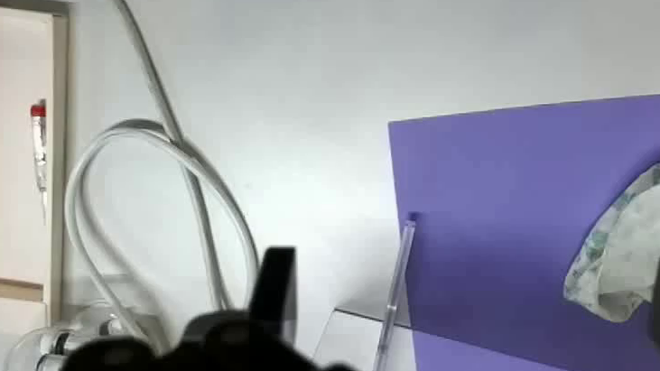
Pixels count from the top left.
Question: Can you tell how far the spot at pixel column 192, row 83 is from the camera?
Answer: 0.559 meters

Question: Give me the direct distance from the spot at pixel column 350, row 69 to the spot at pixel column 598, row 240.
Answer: 0.234 meters

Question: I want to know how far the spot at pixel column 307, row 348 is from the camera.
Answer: 0.591 meters

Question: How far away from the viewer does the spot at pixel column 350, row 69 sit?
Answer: 0.530 meters

